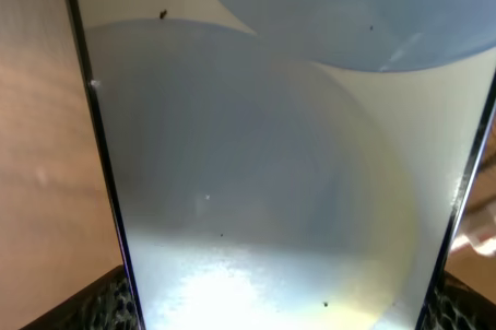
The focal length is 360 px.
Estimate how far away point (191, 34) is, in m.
0.061
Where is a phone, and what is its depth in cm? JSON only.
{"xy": [294, 81], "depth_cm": 6.4}
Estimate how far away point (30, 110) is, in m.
0.154
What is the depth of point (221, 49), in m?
0.062
